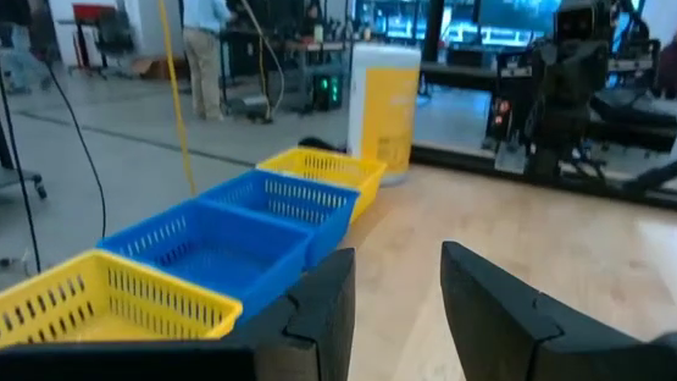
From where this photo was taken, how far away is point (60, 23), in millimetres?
5419 millimetres.
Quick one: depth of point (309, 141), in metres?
0.747 metres.
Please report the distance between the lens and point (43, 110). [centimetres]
446.4 centimetres.
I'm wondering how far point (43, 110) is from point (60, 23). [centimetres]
172.2 centimetres.
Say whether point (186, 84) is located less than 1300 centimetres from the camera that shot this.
Yep.
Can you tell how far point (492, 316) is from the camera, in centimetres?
7.3 centimetres.
